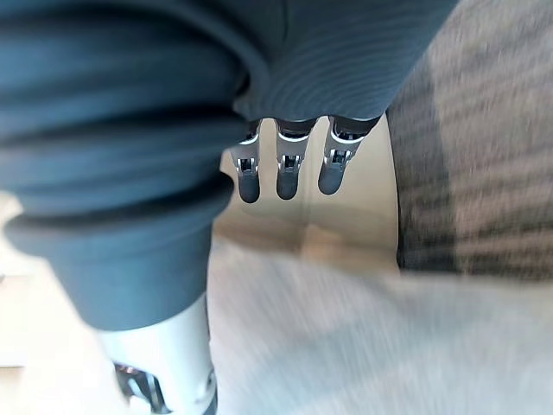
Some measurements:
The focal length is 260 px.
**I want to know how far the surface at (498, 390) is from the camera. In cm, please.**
Roughly 12.8 cm.

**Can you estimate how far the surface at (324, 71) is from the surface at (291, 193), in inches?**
That's roughly 5.1 in.

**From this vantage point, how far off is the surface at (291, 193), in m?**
I'd estimate 0.194 m.

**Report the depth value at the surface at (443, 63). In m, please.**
Close to 0.313 m.

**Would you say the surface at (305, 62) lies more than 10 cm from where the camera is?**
no

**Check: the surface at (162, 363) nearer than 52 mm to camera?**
no

